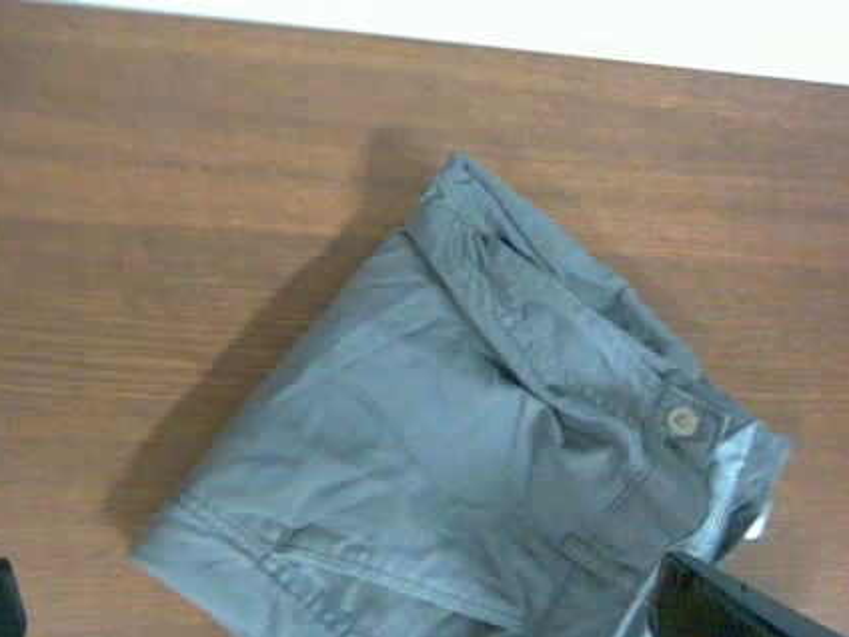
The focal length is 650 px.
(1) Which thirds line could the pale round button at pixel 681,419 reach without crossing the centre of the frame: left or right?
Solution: right
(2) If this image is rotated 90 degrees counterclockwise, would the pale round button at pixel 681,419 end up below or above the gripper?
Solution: above
